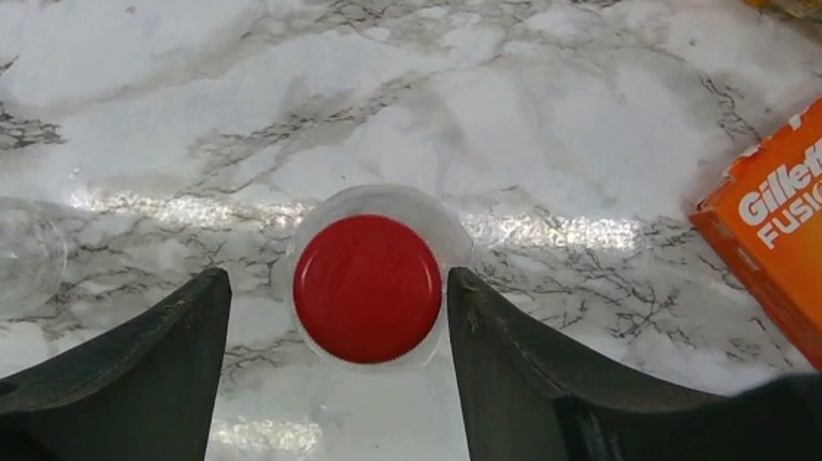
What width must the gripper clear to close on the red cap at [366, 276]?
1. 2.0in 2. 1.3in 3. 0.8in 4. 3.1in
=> 2.
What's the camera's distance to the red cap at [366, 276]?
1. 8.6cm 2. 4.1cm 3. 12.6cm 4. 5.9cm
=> 3.
